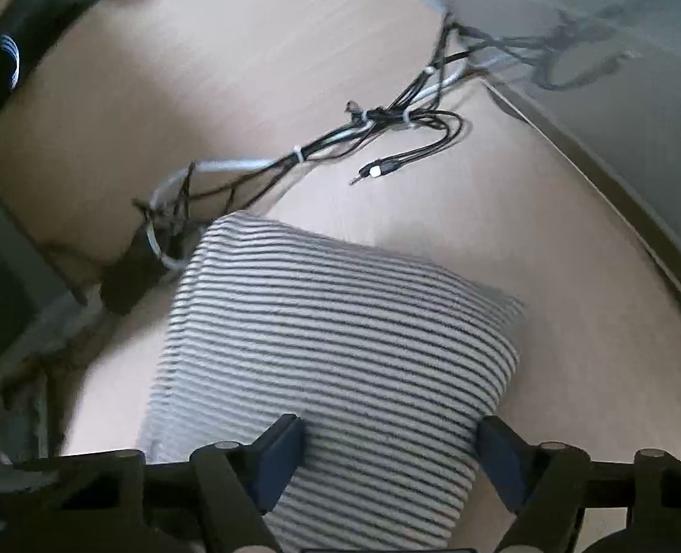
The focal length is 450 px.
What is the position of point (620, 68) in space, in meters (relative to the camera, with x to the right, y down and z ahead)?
(0.086, -0.070, 0.115)

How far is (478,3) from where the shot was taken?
0.245 m

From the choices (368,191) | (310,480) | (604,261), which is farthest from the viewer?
(368,191)

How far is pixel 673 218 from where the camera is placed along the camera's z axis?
0.404 feet

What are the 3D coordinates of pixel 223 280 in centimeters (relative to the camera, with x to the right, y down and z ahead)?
(-5.0, 0.1, 18.9)

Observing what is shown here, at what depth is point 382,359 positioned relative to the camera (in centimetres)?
13.9

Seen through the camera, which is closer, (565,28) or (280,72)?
(565,28)

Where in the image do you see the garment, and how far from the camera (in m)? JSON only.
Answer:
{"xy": [339, 344], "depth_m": 0.150}

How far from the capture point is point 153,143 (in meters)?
0.447

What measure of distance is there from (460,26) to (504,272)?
0.229m

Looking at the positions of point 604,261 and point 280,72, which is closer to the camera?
point 604,261

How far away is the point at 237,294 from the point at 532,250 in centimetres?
14.9

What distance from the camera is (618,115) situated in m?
0.135

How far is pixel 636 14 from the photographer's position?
8.7 cm

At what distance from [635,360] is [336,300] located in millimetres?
120

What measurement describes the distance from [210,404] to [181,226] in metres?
0.314

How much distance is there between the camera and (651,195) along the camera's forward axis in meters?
0.136

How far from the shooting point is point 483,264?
0.774ft

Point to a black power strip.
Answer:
[48,7]
